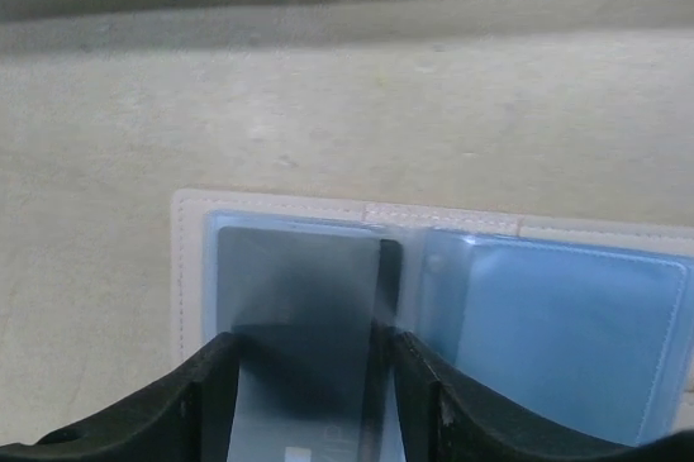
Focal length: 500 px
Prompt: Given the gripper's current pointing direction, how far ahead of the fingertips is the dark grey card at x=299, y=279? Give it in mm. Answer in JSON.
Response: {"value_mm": 14}

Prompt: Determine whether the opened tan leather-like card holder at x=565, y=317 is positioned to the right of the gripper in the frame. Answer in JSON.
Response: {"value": true}

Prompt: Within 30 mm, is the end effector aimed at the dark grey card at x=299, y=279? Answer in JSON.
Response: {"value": true}

